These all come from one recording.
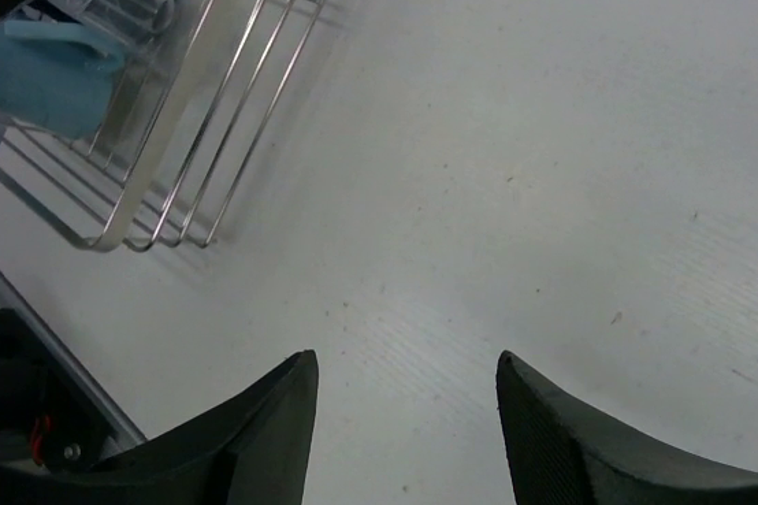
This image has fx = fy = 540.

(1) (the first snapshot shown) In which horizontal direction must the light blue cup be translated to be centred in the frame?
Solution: Right
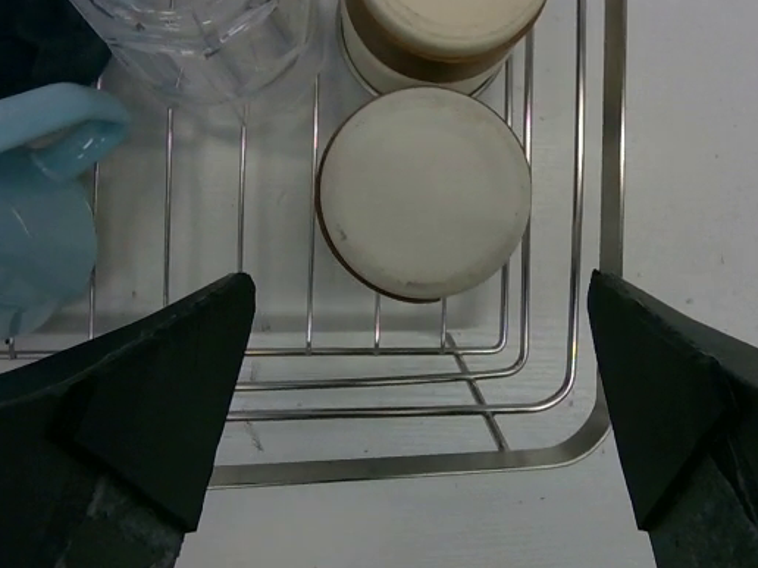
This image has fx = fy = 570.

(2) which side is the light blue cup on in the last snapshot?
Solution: Left
